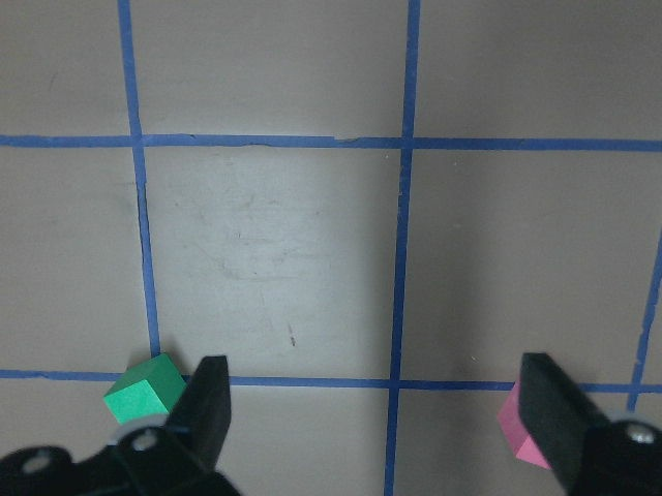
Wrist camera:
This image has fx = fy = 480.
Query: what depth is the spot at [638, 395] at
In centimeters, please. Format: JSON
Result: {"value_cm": 48.4}
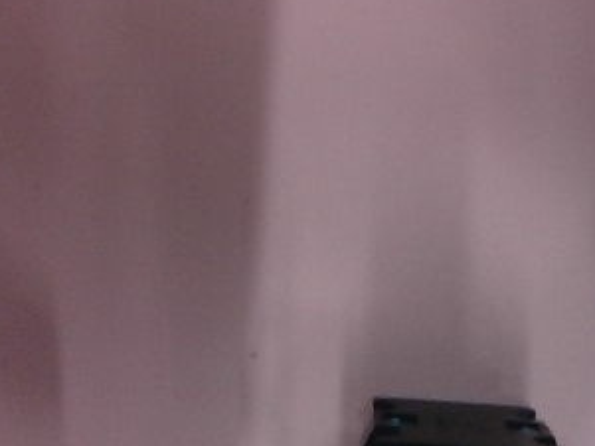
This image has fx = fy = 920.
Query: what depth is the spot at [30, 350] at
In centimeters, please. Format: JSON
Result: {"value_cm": 18.4}
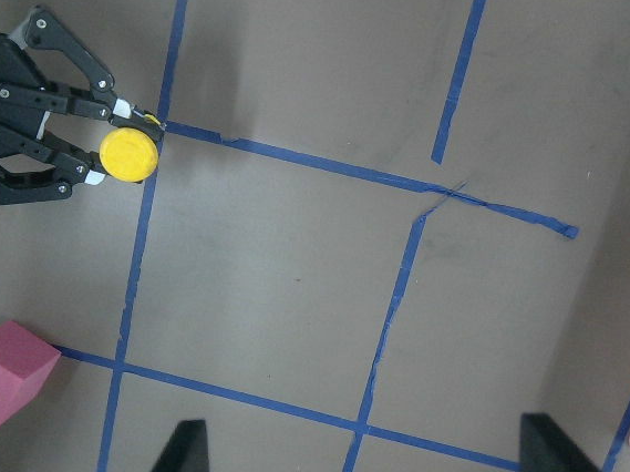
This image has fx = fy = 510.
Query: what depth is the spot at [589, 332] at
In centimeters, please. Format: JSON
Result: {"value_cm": 46.0}
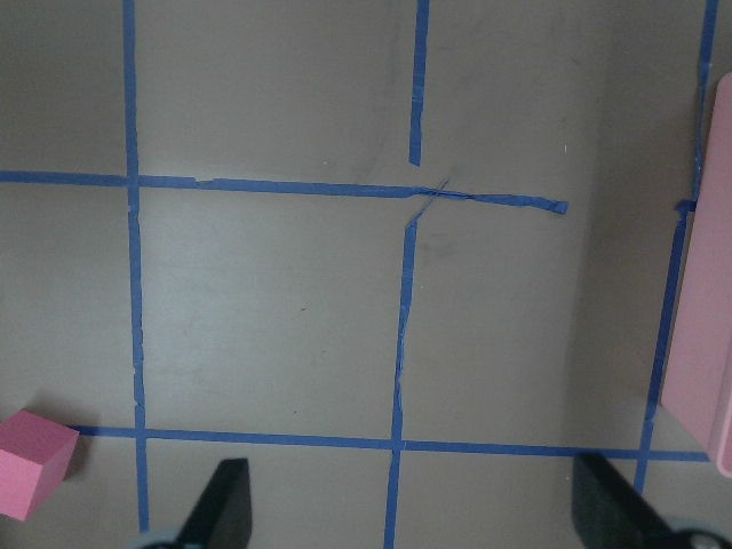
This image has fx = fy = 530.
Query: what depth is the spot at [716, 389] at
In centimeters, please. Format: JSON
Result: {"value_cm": 41.0}
